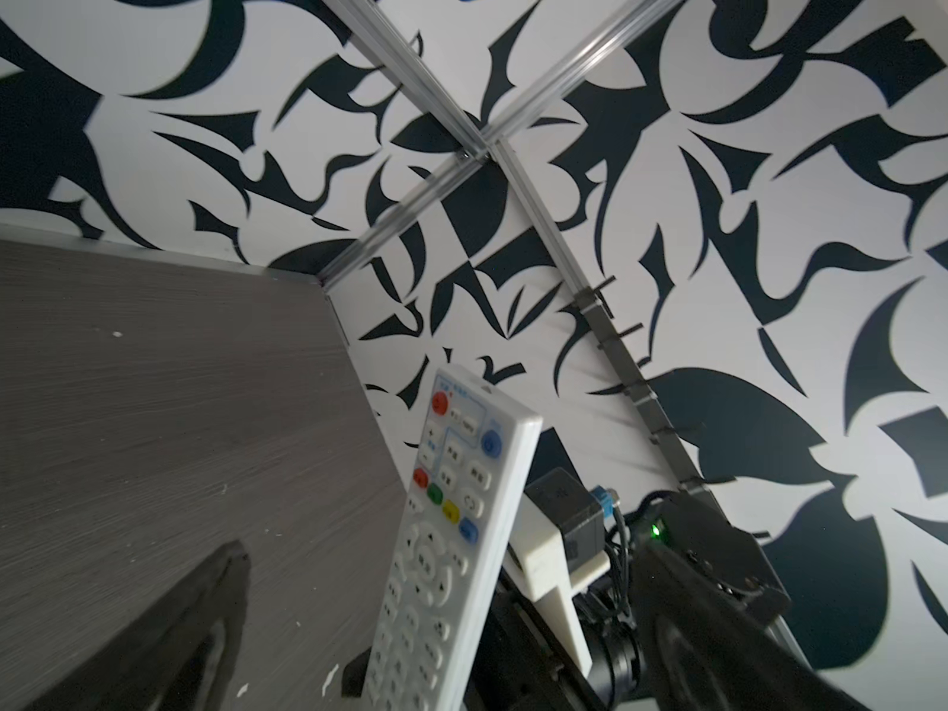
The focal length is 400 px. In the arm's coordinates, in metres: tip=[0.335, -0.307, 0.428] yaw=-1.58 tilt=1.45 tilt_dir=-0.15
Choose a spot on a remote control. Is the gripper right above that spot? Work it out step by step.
Remote control: at (479, 431)
Going straight down, the gripper lands: below the image
Offset right in the image ≈ 0.019 m
Offset up in the image ≈ 0.049 m
Image right, in the arm's axes = (cos(yaw), sin(yaw)) = (cos(-1.58), sin(-1.58)) = (-0.009, -1.000)
Image up, in the arm's axes = (-sin(yaw), cos(yaw)) = (1.000, -0.009)
Move = offset right × image right + offset up × image up = 0.019 × (-0.009, -1.000) + 0.049 × (1.000, -0.009) = (0.049, -0.019) m
Goal = tip + move = (0.335, -0.307) + (0.049, -0.019) = (0.384, -0.326) m
Distance to move = √(0.049² + (-0.019)²) = 0.053 m
Lined up (within 0.02 m)? 0.053 ≥ 0.02, so no
